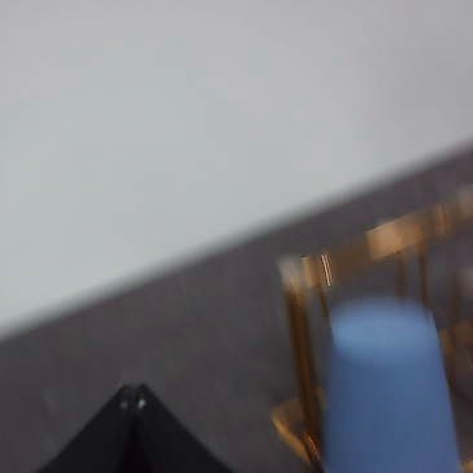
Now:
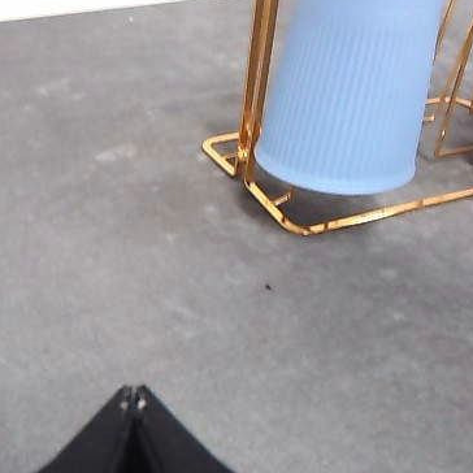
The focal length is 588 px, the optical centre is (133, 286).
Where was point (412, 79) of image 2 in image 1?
[431, 421]
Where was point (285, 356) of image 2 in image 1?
out of view
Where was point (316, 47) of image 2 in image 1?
[348, 408]
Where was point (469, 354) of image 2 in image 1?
out of view
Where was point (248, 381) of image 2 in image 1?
out of view
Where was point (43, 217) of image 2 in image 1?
out of view
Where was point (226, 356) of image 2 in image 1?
out of view
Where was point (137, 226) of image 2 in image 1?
out of view
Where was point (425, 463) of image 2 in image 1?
out of view
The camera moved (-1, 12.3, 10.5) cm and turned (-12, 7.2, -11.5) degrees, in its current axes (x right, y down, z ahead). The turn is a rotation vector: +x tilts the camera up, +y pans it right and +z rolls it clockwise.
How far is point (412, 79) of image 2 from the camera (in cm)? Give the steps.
In image 1: (431, 421)
Lens distortion: small
Corrected for the turn = (431, 421) rotated by (12, -7.2, 11.5) degrees = (318, 337)
Shift in y = 337 - 79 = 258 px
Pixels from centre = 337 - 286 = 51 px
Depth = (focal length * move down - pixels from centre * move ahead) / shift = (588 * 12.3 - 51 * 10.5) / 258 = (7232.4 - 535.5) / 258 = 6696.9 / 258 = 26.0 cm
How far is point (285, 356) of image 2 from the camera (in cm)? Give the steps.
In image 1: out of view, so can't triangulate
Estimated depth ≈ 26.6 cm
